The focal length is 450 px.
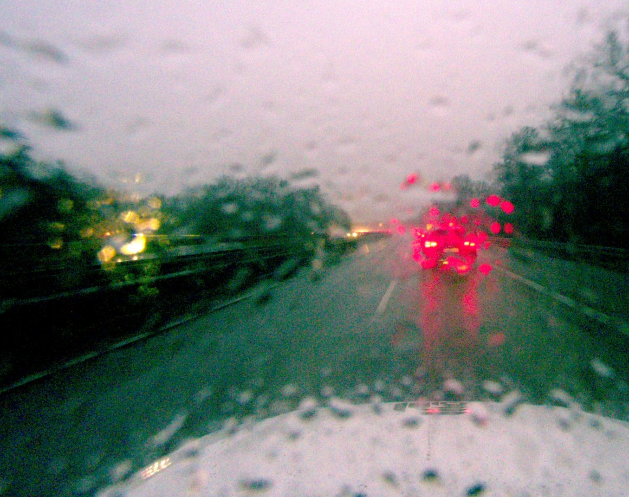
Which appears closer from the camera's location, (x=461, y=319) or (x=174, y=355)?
(x=174, y=355)

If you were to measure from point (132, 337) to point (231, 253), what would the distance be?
8.54m

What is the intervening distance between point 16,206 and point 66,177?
14886 millimetres

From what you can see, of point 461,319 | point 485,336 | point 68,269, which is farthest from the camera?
point 68,269

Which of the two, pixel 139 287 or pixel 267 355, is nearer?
pixel 267 355

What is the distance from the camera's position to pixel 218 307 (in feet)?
33.3

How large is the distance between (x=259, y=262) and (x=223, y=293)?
6655 mm

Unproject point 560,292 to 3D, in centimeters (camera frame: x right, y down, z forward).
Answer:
(562, 103, 942)

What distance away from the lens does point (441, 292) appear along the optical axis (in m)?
13.2

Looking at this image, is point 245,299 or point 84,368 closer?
point 84,368

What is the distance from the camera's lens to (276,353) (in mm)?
6085

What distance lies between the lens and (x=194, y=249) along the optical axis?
14.2 metres

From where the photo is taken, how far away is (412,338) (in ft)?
21.3

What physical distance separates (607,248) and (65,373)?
2712 centimetres

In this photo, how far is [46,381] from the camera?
19.0 feet

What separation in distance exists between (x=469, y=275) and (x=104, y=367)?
32.5 feet

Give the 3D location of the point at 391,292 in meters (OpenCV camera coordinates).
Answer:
(1.96, 1.08, 11.17)

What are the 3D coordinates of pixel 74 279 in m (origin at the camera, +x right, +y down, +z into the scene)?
(-4.00, 0.50, 9.13)

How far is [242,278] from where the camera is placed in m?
14.6

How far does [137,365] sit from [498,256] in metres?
10.1

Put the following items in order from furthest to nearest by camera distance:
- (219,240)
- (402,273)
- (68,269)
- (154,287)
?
(219,240) > (402,273) > (154,287) > (68,269)

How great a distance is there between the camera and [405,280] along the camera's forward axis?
44.3 ft

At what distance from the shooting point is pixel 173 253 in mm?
12794
